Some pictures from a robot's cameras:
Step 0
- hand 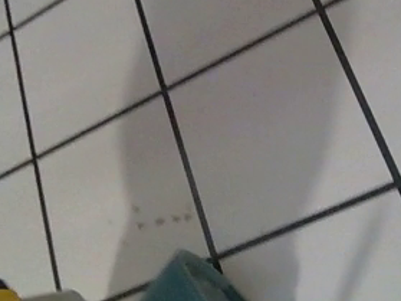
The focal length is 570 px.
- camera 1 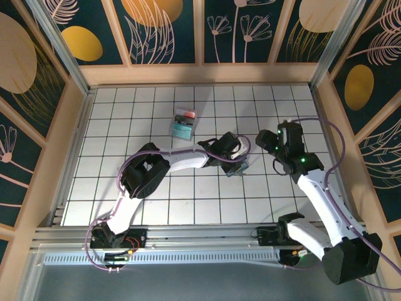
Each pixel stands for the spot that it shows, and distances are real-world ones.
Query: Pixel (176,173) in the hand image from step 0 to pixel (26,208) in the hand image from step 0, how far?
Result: About 10.7 cm.
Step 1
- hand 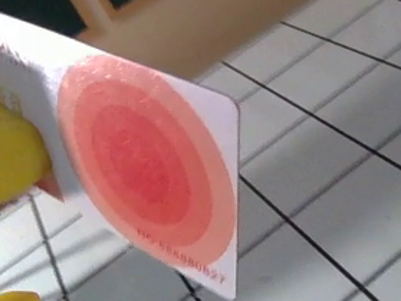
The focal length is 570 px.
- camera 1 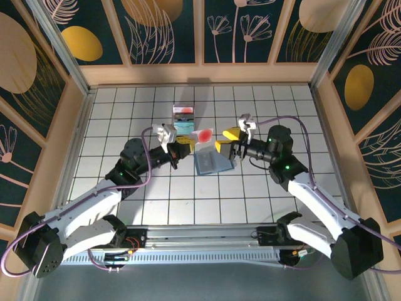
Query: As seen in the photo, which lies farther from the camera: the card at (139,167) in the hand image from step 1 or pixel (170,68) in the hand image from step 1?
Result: Pixel (170,68) in the hand image from step 1 lies farther out.
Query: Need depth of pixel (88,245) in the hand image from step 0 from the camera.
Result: The camera is 33.3 cm from pixel (88,245) in the hand image from step 0.
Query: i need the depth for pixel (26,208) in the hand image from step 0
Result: Estimated at 35.9 cm.
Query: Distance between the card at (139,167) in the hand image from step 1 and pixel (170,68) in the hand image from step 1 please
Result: My estimate is 70.3 cm.
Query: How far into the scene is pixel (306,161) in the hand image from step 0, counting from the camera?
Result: I'd say 28.3 cm.
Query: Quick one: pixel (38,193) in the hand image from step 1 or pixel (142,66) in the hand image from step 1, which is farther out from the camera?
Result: pixel (38,193) in the hand image from step 1
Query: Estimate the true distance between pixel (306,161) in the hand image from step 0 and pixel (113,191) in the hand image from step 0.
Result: Somewhere around 11.6 cm.
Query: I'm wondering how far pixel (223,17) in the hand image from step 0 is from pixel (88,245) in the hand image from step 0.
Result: Roughly 15.2 cm in a straight line.
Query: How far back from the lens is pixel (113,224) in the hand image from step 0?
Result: It's 32.8 cm away.
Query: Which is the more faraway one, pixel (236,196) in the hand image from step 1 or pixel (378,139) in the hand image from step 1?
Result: Pixel (378,139) in the hand image from step 1, it's more distant.
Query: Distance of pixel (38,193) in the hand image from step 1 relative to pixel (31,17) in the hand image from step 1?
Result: About 22.2 cm.
